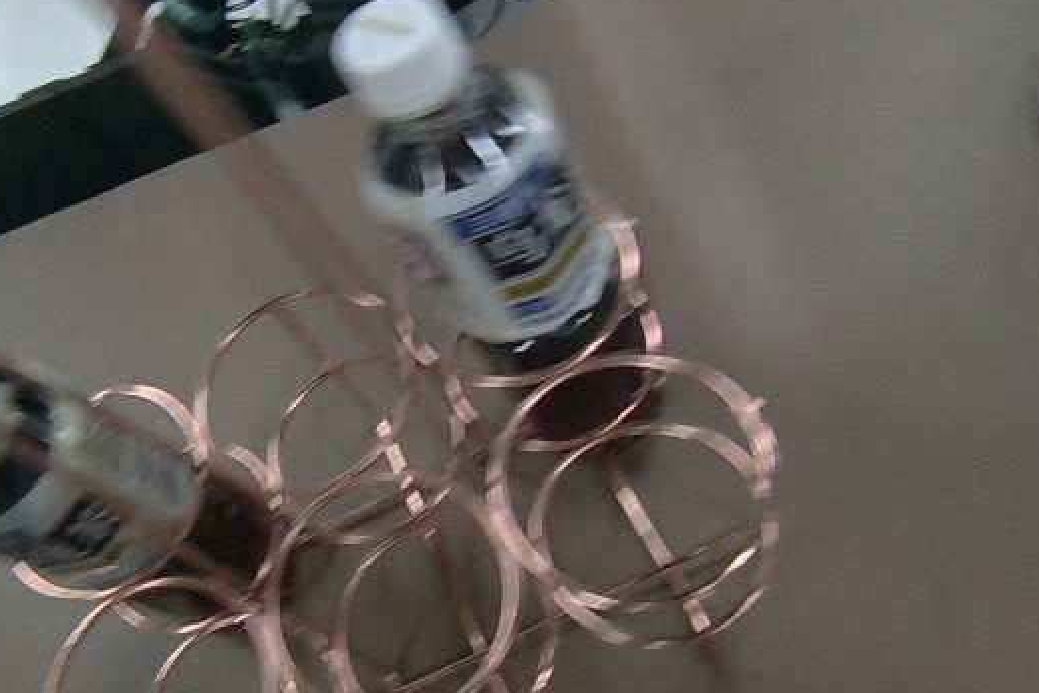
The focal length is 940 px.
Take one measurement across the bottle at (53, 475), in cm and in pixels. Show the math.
True size ~ 5.2 cm
Edges: (6, 557), (93, 409)
Size in pixels = sqrt((93 - 6)**2 + (557 - 409)**2) = 172 px
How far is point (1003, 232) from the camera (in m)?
0.404
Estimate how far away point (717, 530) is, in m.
0.393
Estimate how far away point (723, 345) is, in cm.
42.2
